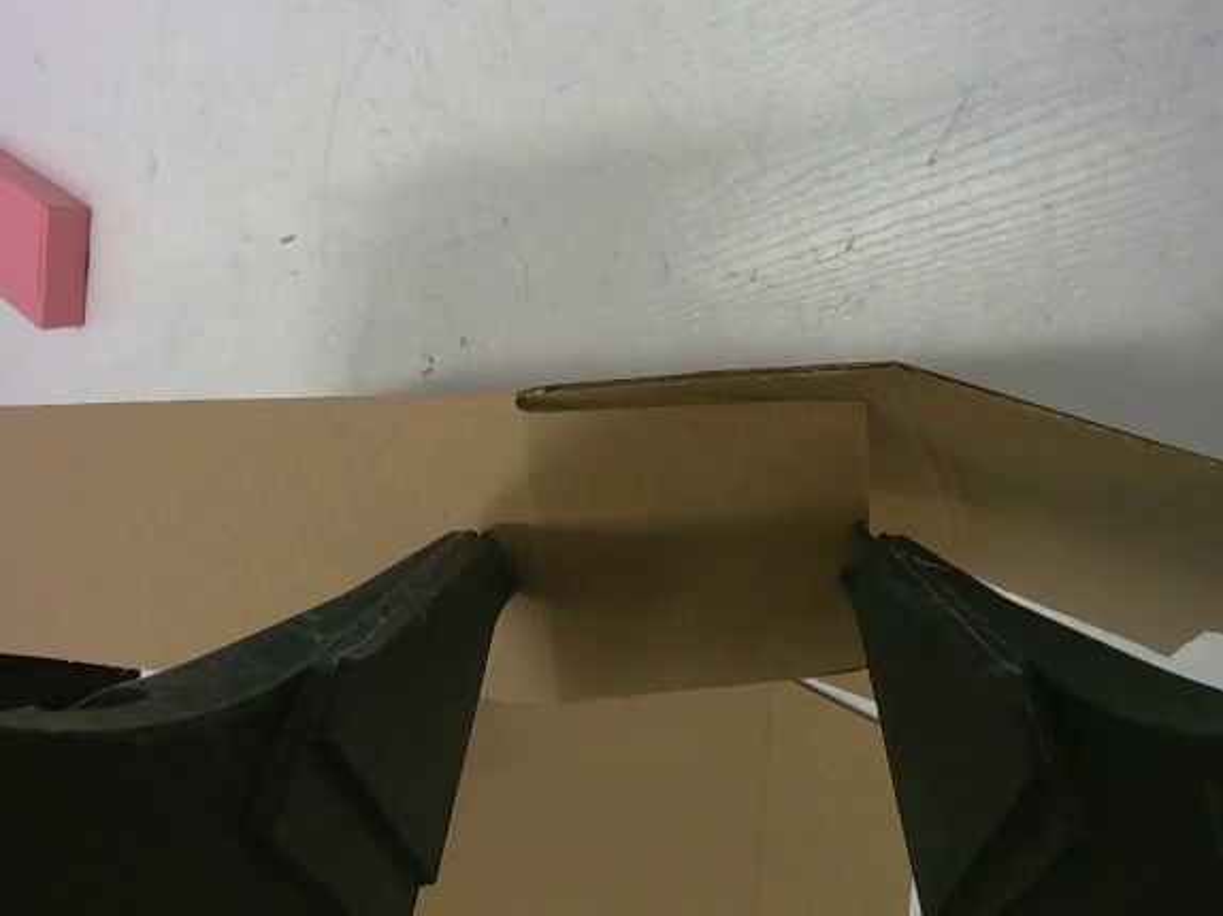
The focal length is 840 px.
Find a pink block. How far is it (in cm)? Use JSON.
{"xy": [45, 222], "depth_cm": 49.6}
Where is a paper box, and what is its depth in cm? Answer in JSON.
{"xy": [678, 512], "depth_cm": 14.7}
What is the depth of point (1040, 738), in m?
0.073
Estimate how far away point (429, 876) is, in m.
0.107
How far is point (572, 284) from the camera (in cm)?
33.6
